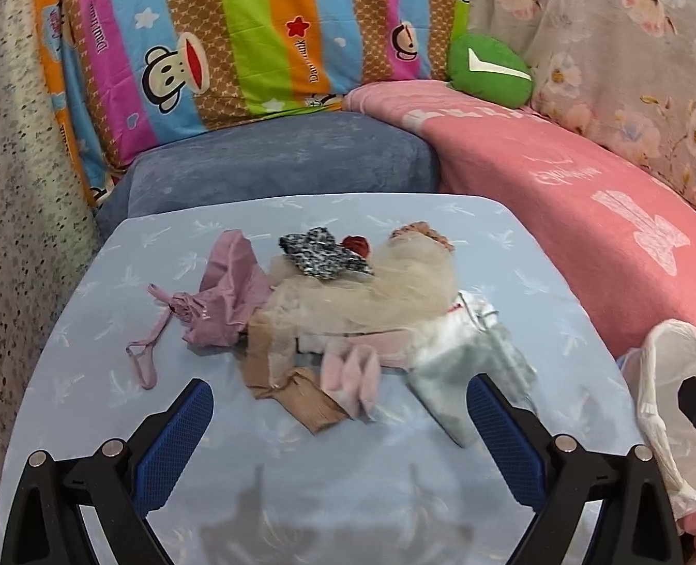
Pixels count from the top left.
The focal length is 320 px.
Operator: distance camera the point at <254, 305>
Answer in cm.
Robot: Maybe 24.6 cm.
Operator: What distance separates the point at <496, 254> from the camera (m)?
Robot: 0.379 m, roughly.
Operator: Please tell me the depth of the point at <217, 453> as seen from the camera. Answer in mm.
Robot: It's 202 mm away.
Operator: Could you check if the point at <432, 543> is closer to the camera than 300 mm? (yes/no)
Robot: Yes.
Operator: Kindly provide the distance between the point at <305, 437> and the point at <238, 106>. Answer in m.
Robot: About 0.877 m apart.
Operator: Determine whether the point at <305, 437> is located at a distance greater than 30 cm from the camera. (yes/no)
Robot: No.
